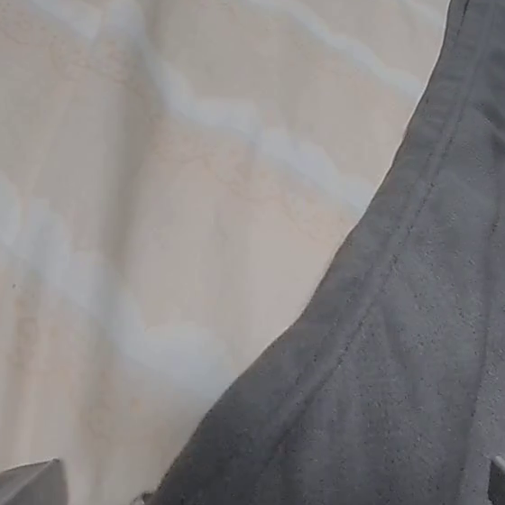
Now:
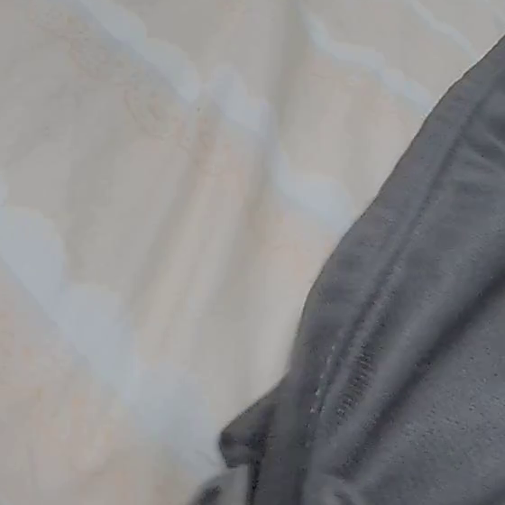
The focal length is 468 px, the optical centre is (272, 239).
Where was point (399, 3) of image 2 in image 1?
[284, 17]
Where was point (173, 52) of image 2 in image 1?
out of view
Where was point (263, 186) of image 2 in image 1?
[107, 368]
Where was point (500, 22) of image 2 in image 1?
[412, 16]
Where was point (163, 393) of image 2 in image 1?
out of view
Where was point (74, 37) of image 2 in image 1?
out of view
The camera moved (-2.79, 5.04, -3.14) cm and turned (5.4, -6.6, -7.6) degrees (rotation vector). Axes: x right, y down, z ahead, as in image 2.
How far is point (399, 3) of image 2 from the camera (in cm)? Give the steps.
Match in image 1: (284, 17)
Lens distortion: too large to triangulate
Depth ≈ 22.7 cm
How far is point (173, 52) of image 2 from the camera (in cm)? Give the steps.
Match in image 1: out of view, so can't triangulate
Depth ≈ 15.7 cm
